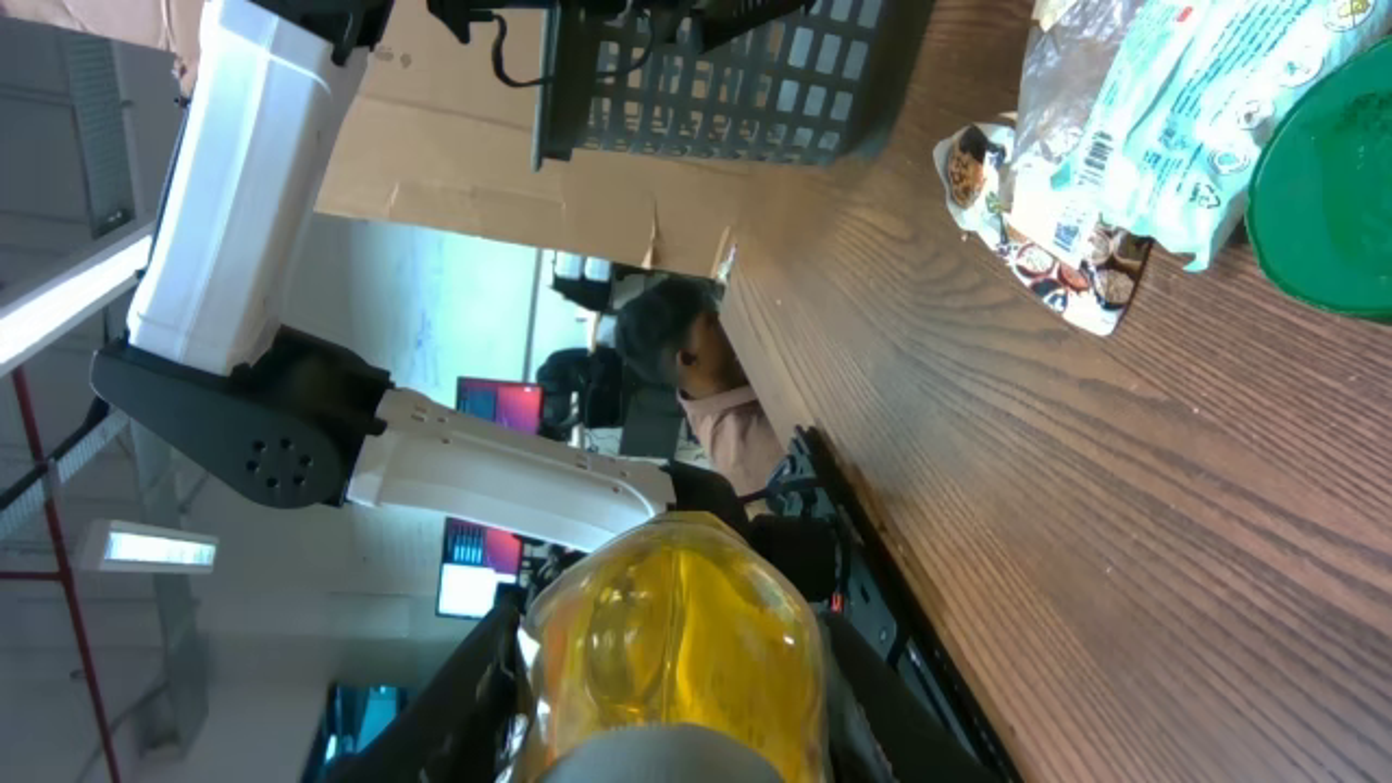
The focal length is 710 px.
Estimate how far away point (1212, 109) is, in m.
0.26
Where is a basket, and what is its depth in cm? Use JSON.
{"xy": [762, 101], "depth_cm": 53.4}
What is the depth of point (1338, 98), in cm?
16.9
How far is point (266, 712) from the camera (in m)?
3.70
